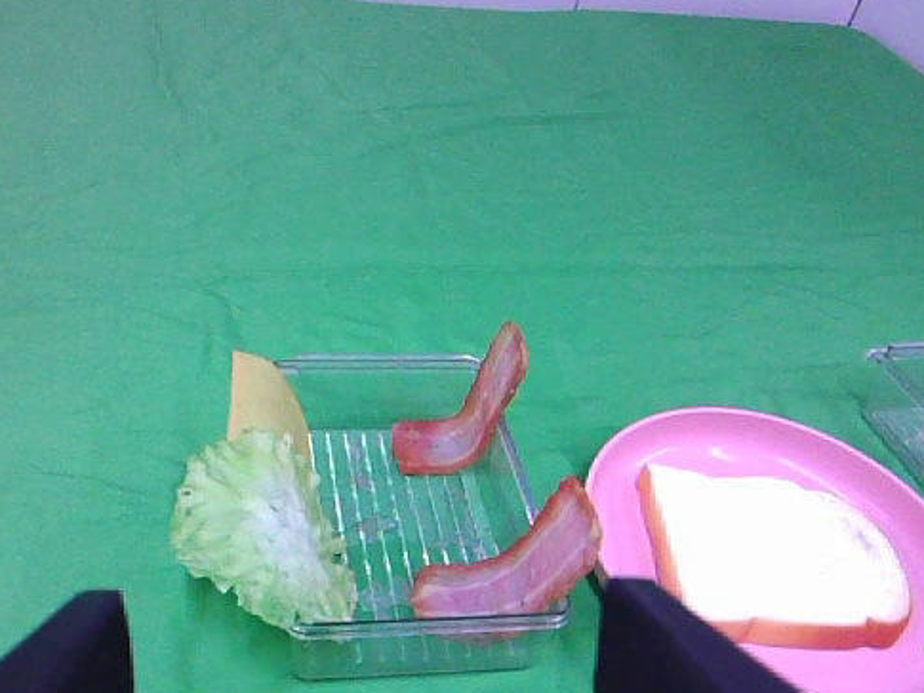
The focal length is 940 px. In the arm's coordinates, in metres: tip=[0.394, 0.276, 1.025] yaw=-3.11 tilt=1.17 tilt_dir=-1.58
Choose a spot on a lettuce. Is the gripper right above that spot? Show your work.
Lettuce: at (254, 530)
Going straight down, the gripper lands: below the image
Error right in the image ~ -0.016 m
Error up in the image ~ 0.212 m
Image right, in the arm's axes = (cos(yaw), sin(yaw)) = (cos(-3.11), sin(-3.11)) = (-1.000, -0.032)
Image up, in the arm's axes = (-sin(yaw), cos(yaw)) = (0.032, -1.000)
Move = error right * image right + error up * image up = -0.016 * (-1.000, -0.032) + 0.212 * (0.032, -1.000) = (0.023, -0.211) m
New position = tip + move = (0.394, 0.276) + (0.023, -0.211) = (0.417, 0.065) m
Length of the move = sqrt(0.023**2 + (-0.211)**2) = 0.212 m
Lined up (within 0.02 m)? 0.212 >= 0.02, so no
